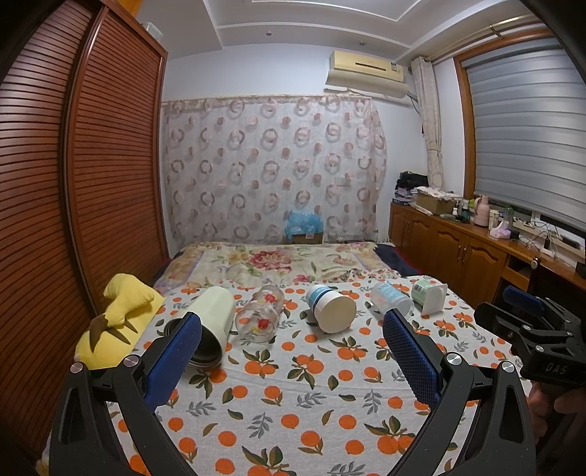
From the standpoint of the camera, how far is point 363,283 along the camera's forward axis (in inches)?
20.86

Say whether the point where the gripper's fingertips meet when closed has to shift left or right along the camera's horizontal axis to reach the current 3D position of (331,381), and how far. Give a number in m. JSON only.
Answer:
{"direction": "right", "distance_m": 0.052}

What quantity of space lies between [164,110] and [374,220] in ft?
8.481

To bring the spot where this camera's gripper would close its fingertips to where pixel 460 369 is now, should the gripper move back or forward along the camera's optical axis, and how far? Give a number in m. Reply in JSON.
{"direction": "back", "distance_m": 0.076}

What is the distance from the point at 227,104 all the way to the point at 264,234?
142.0 centimetres

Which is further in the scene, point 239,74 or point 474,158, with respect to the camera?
point 239,74

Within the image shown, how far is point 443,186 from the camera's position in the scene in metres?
1.883

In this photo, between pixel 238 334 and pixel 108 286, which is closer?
pixel 238 334

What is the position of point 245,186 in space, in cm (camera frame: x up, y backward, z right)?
(62.1, -214.6, -47.0)

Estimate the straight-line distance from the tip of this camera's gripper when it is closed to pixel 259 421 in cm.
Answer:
18.9

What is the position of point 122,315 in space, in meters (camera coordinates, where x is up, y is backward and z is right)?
(-0.178, -0.459, -0.458)

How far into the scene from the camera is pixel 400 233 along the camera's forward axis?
7.179 feet

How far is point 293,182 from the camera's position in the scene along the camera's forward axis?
2.188m

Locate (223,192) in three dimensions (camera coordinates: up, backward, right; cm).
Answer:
(56.1, -213.7, -69.4)

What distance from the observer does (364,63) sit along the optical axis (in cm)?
165.1

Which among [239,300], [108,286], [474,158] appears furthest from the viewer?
[474,158]

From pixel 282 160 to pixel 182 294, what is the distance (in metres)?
1.908

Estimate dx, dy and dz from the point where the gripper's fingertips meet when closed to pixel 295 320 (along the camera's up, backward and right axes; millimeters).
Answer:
(-97, -274, 4)

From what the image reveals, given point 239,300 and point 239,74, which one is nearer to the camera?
point 239,300

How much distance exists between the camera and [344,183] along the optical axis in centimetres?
220.6

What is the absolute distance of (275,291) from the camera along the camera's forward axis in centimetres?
40.1

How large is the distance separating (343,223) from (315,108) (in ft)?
4.069

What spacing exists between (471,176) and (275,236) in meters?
2.064

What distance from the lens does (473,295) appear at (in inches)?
45.74

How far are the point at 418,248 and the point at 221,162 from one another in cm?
206.6

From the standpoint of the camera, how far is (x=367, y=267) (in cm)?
128.0

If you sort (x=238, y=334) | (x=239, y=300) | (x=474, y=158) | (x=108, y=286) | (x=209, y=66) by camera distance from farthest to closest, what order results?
(x=209, y=66)
(x=474, y=158)
(x=108, y=286)
(x=239, y=300)
(x=238, y=334)
